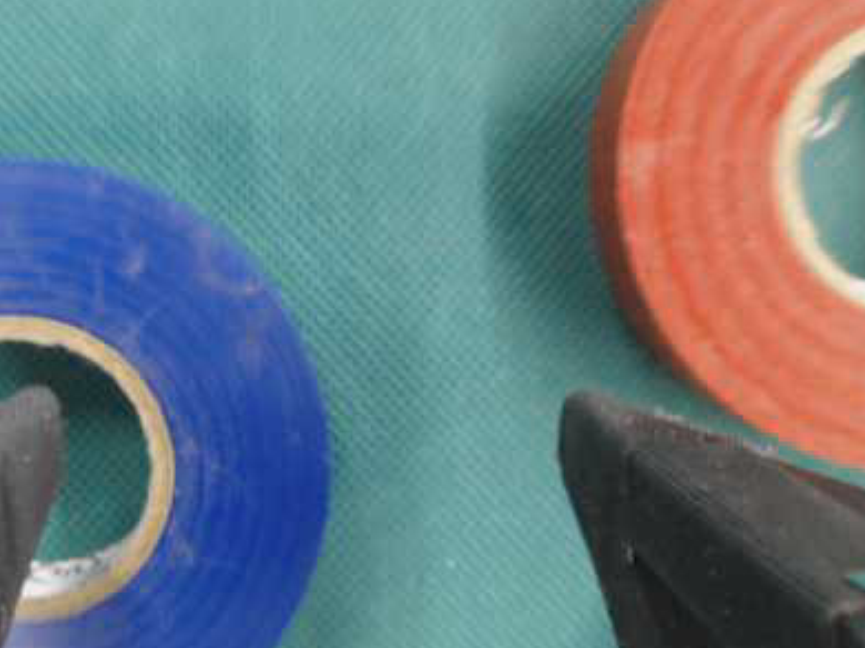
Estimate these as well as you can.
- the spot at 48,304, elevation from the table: 2 centimeters.
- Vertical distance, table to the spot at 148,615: 2 centimeters.
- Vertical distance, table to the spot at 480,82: 0 centimeters.
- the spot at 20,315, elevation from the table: 2 centimeters.
